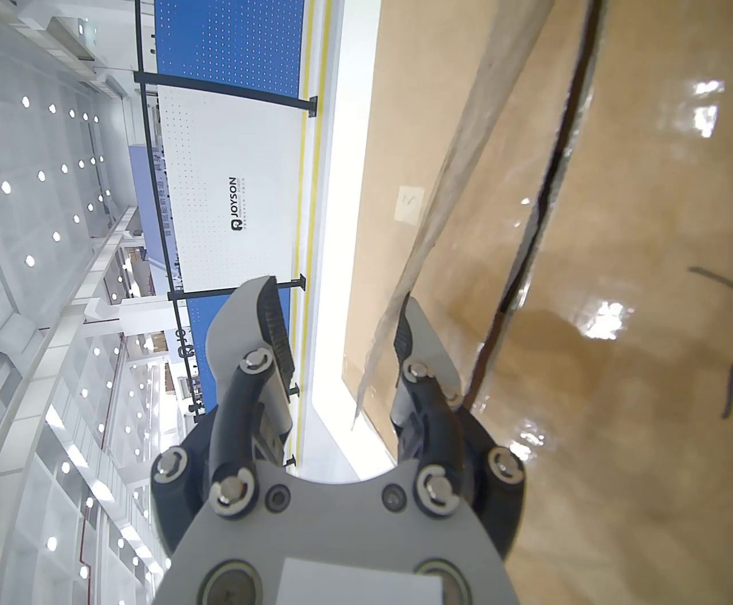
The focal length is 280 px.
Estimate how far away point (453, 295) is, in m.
0.322
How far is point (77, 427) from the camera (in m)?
5.908
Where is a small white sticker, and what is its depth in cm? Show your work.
Pixel: (408, 207)
Opposite edges: (405, 222), (412, 186)
Span in the image = sqrt((412 - 405)^2 + (222 - 186)^2) = 37 px
Actual span ≈ 4.6 cm
Distance from the camera = focal length * actual span / span in the image = 280 * 4.6 / 37 = 34.8 cm
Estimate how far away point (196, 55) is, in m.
1.611
